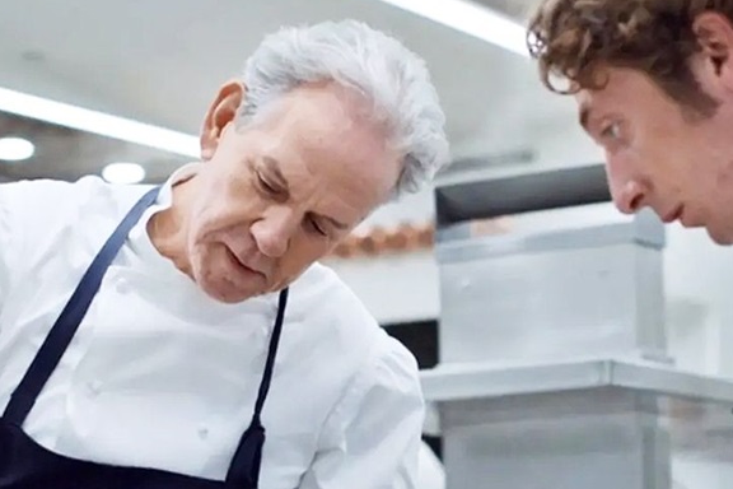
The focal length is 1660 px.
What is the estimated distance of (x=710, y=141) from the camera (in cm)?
136

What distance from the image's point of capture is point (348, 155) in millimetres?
1521

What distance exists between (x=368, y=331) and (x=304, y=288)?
0.08 meters

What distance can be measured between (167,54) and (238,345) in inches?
142

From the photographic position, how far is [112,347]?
1597mm

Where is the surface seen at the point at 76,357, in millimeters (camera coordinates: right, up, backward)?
(-275, -108, -1596)

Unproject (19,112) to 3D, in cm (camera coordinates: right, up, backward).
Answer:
(-110, 42, -538)

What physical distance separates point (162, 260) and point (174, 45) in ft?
11.5

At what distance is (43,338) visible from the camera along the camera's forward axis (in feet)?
5.30

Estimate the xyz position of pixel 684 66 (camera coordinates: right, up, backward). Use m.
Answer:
(0.26, 0.14, -1.35)

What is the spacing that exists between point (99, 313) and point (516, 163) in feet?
16.6

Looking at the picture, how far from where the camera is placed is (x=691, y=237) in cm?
620

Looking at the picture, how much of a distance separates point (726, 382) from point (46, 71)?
356 centimetres

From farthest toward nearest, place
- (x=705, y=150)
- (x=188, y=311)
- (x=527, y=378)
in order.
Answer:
(x=527, y=378)
(x=188, y=311)
(x=705, y=150)

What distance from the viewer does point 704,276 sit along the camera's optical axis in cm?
625

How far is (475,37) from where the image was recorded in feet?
16.4

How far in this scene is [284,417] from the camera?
1.63 metres

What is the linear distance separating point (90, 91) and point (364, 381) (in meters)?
3.97

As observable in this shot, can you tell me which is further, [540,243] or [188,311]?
[540,243]

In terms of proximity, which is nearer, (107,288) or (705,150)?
(705,150)

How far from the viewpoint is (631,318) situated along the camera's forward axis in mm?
2178

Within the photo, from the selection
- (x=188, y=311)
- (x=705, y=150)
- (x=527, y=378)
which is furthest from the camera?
(x=527, y=378)

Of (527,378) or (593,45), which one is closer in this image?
(593,45)
